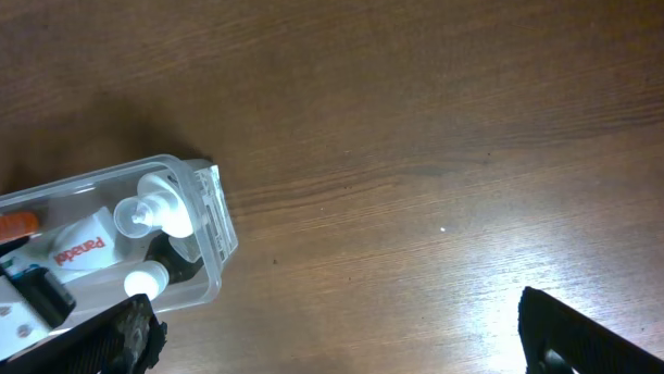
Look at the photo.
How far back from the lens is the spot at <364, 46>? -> 0.356 meters.
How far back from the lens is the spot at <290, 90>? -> 0.367 meters.
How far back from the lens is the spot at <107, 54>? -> 0.371 meters.
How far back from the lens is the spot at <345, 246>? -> 0.392 meters.
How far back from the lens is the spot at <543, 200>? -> 0.372 meters.
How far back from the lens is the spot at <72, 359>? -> 0.064 meters.
